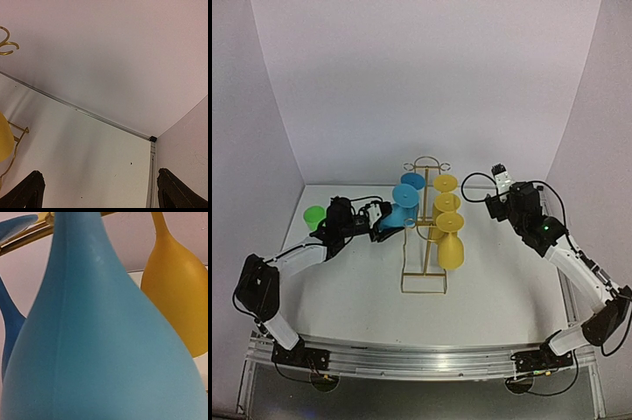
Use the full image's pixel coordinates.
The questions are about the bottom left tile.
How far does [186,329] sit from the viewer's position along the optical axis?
0.17m

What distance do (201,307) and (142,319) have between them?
132 mm

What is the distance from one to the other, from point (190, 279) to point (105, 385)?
13.9 centimetres

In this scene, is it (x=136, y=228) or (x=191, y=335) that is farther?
(x=136, y=228)

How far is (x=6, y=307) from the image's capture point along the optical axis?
0.365 ft

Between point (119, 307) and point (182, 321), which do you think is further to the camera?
point (182, 321)

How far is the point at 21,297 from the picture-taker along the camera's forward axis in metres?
0.53

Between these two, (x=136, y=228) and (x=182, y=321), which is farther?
(x=136, y=228)

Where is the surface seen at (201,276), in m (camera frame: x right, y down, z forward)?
(0.083, -0.034, 0.162)

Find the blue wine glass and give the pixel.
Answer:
(104, 371)

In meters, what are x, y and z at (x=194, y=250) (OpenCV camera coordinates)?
(0.309, -0.223, 0.646)

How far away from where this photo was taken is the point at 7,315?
0.367 feet

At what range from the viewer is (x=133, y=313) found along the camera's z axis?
5.7cm

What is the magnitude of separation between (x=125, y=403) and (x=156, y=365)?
0.01 m

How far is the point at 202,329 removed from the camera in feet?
0.57

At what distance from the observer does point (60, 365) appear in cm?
5.2

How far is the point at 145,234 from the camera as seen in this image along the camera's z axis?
674 mm

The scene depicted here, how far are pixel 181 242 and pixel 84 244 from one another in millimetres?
688
